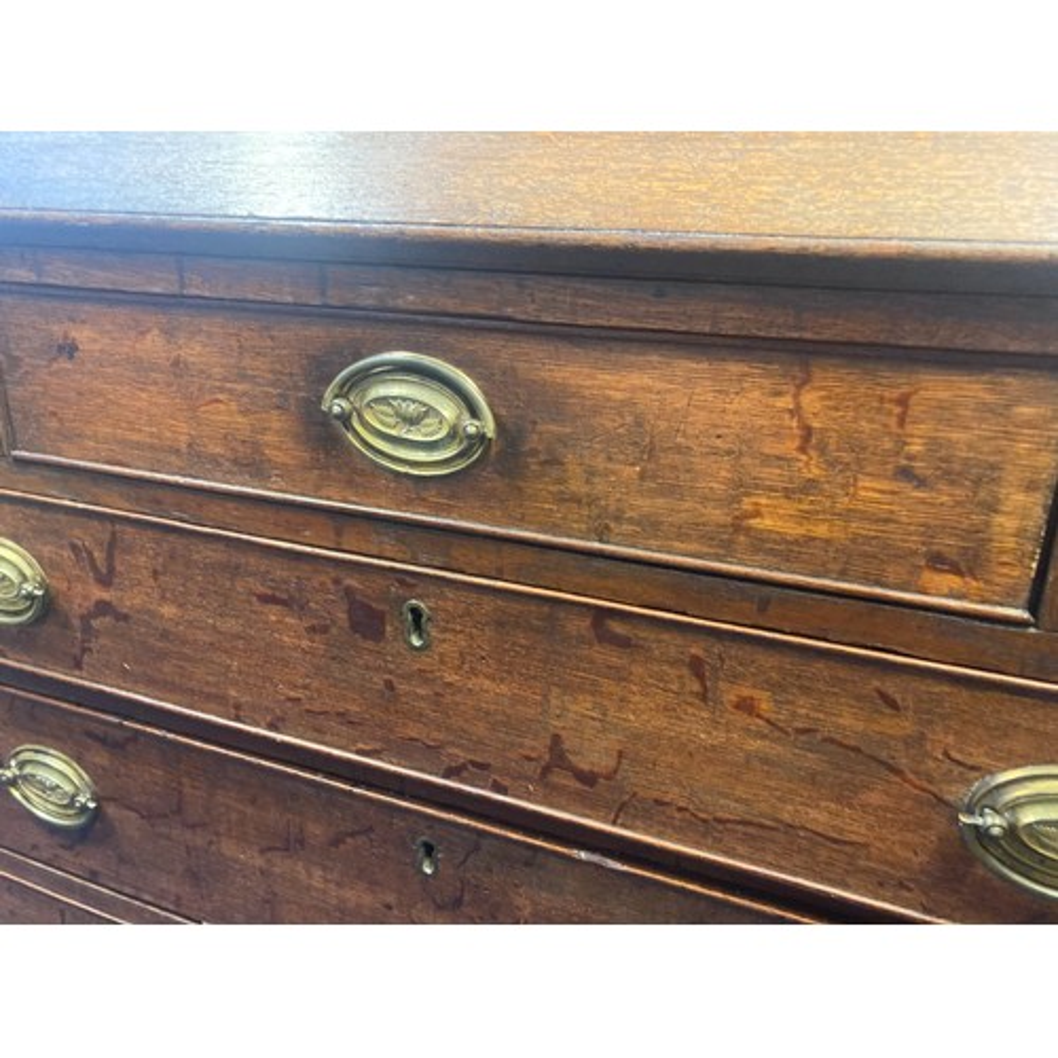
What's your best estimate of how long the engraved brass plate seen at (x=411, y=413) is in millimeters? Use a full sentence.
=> The longest side of the engraved brass plate seen at (x=411, y=413) is approximately 86 millimeters.
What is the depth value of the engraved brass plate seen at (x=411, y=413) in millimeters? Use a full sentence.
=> The camera is separated from the engraved brass plate seen at (x=411, y=413) by 712 millimeters.
